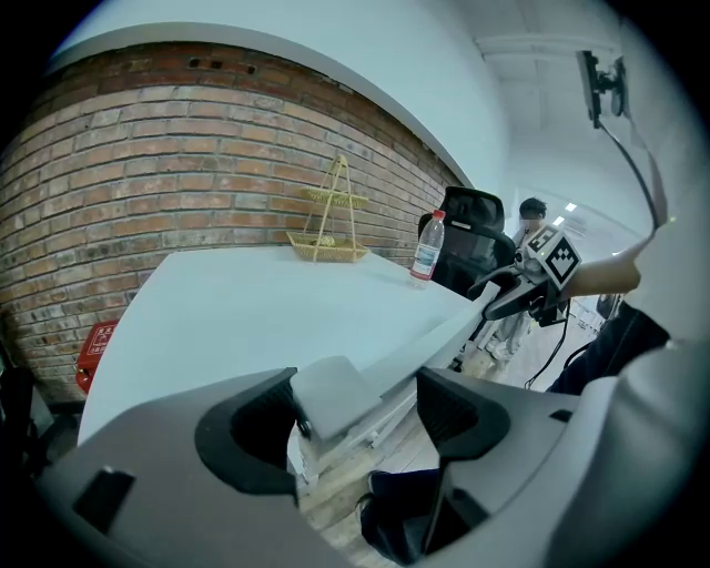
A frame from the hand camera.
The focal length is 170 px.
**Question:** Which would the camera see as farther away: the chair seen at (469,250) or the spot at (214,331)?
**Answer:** The chair seen at (469,250).

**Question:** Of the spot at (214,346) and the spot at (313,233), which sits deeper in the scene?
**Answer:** The spot at (313,233).

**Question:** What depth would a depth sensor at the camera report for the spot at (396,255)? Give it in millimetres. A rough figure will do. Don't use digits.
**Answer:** One thousand one hundred four millimetres.

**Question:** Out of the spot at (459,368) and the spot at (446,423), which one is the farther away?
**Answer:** The spot at (459,368).

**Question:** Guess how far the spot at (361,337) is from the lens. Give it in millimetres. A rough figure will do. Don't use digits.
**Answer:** Two hundred forty-seven millimetres.

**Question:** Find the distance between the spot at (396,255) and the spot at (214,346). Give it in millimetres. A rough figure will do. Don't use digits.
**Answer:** One thousand seventy-five millimetres.

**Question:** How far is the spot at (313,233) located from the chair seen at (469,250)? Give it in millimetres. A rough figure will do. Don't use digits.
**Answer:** Seven hundred nineteen millimetres.

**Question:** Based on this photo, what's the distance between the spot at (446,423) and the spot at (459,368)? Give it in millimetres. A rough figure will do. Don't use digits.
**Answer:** One thousand four hundred thirty-eight millimetres.

